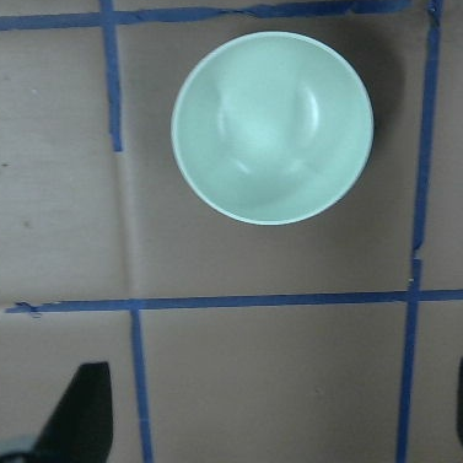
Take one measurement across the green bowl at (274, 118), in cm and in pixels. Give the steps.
Actual size ~ 13.5 cm
Edges: (172, 128), (372, 128)
Size in pixels = 372 - 172 = 200 px
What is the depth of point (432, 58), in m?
0.419
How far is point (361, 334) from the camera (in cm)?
49.2
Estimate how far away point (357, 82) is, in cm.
37.2
